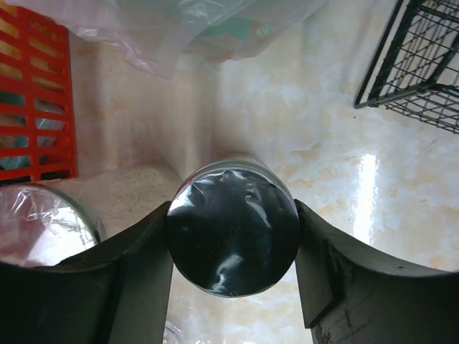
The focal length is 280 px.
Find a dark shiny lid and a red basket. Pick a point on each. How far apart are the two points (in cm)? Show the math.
Dark shiny lid: at (233, 222), depth ≈ 11.4 cm
Red basket: at (36, 85), depth ≈ 21.6 cm
Difference in the image plane ≈ 17.7 cm
Depth difference = 21.6 - 11.4 = 10.2 cm
Total distance = √(difference in the image plane² + depth difference²) = √(17.7² + 10.2²) = 20.4 cm
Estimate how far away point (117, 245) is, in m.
0.088
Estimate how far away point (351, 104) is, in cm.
24.8
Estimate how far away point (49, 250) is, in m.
0.119
